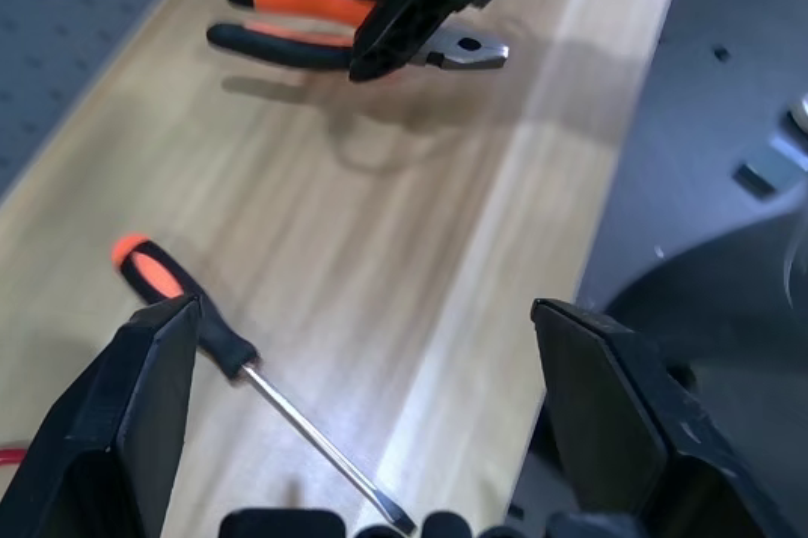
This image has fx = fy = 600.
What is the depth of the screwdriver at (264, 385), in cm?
26.7
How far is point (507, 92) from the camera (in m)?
0.322
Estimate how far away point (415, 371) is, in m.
0.262
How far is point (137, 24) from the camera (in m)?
0.355
